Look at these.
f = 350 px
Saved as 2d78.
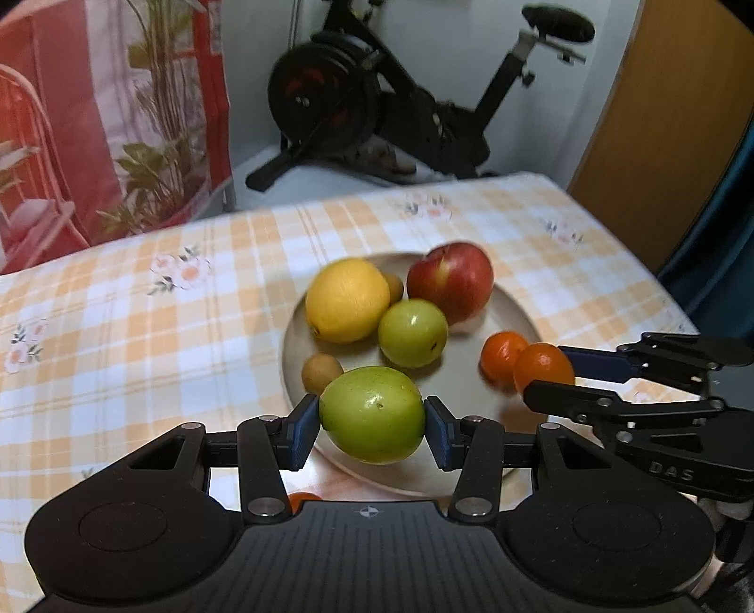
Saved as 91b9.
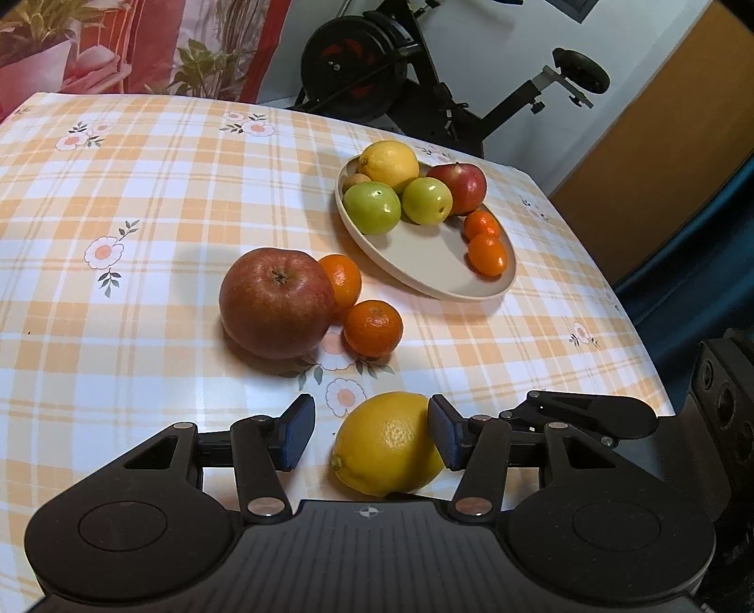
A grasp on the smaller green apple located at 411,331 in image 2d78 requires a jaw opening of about 4.8 cm.
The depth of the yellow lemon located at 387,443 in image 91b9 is 14.5 cm.
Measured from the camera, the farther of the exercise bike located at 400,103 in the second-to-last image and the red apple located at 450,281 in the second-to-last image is the exercise bike.
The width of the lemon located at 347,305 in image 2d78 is 5.4 cm.
